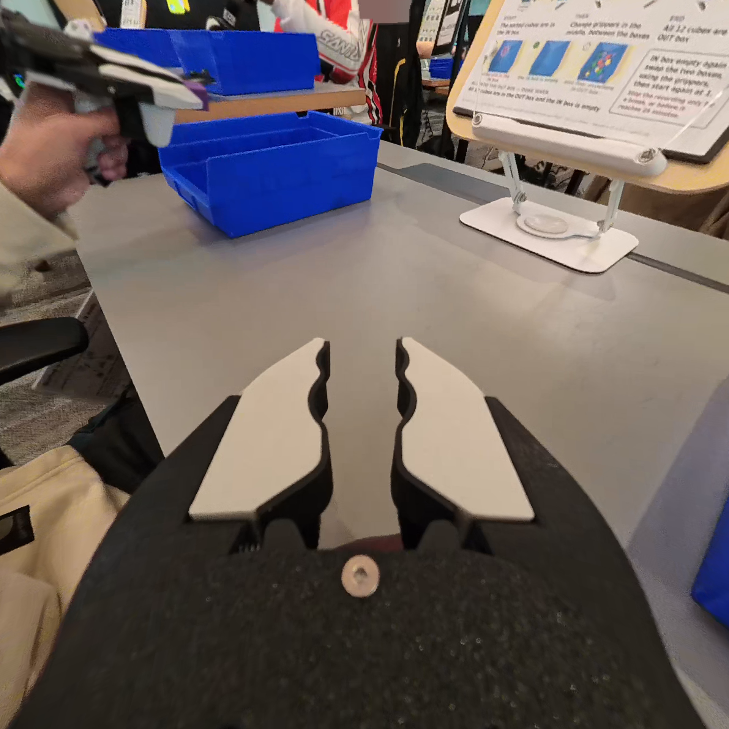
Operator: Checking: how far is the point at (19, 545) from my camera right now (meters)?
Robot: I'd say 0.242 m.
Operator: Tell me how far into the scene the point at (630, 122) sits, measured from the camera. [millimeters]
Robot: Looks like 299 mm.
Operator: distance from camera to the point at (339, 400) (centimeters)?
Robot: Looks like 25.0 cm.
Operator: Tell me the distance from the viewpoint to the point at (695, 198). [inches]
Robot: Somewhere near 48.0 in.
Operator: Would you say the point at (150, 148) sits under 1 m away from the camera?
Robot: Yep
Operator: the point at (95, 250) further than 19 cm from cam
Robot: Yep
